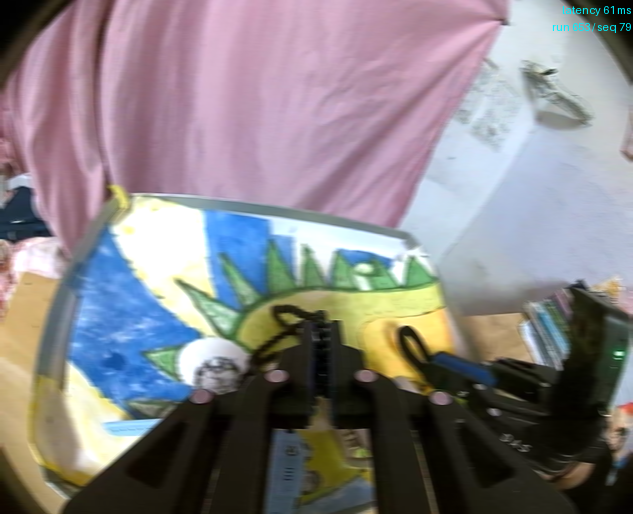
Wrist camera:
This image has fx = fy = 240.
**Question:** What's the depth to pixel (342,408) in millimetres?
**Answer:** around 67 mm

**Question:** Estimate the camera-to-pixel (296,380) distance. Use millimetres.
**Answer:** around 77 mm

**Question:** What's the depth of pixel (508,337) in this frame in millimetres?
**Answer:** around 298 mm

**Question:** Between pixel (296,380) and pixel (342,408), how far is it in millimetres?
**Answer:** around 19 mm

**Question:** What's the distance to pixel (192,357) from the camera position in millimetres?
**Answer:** around 140 mm

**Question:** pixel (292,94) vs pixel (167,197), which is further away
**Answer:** pixel (292,94)

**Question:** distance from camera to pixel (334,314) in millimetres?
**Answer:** around 212 mm

